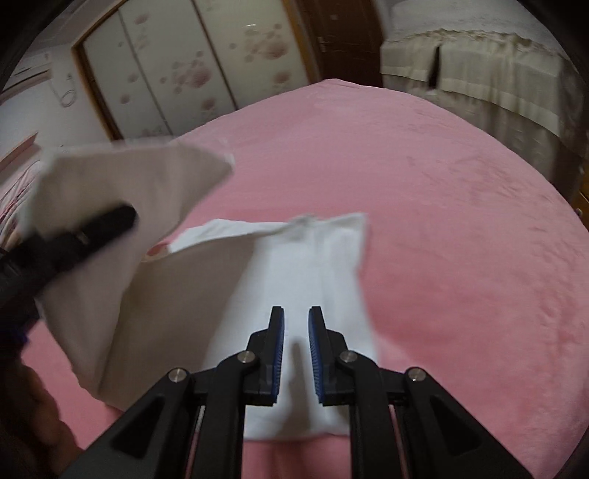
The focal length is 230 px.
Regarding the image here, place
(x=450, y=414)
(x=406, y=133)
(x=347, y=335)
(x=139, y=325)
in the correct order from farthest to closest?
1. (x=406, y=133)
2. (x=139, y=325)
3. (x=347, y=335)
4. (x=450, y=414)

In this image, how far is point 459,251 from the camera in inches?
6.30

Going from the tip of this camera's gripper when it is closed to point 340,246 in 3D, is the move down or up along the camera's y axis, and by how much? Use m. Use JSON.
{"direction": "up", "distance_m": 0.043}

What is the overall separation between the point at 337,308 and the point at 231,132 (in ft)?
2.50

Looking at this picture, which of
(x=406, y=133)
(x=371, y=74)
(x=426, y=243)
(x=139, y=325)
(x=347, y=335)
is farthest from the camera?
(x=371, y=74)

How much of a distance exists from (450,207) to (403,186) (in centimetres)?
6.1

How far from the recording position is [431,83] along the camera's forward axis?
2.613ft

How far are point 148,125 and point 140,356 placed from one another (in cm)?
243.3

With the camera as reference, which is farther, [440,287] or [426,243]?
[426,243]

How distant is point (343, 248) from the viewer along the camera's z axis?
193mm

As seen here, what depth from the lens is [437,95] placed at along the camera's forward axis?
792 mm

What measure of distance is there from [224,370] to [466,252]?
20.1 centimetres

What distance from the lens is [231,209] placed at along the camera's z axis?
1.017 ft

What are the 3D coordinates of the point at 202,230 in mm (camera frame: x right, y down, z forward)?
(-123, -32, 280)

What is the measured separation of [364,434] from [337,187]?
0.853 ft

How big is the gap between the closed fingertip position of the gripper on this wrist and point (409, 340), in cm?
8.3

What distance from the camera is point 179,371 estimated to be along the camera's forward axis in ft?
0.22

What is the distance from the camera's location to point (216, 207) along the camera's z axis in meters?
0.33

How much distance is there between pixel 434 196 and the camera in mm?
208

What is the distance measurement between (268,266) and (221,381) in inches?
5.76

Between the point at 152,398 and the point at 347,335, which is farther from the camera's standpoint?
the point at 347,335

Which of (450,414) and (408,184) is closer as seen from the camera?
(450,414)

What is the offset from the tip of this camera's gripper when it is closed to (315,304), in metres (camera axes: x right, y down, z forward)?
(0.014, 0.002, 0.038)

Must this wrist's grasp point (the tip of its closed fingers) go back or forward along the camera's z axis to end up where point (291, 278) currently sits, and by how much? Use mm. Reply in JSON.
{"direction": "forward", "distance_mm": 61}

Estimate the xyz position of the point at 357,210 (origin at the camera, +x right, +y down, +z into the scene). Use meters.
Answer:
(0.065, -0.046, 0.229)

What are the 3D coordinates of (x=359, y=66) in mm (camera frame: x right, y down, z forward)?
(756, -2204, 1889)

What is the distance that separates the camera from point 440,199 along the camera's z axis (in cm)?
20.3
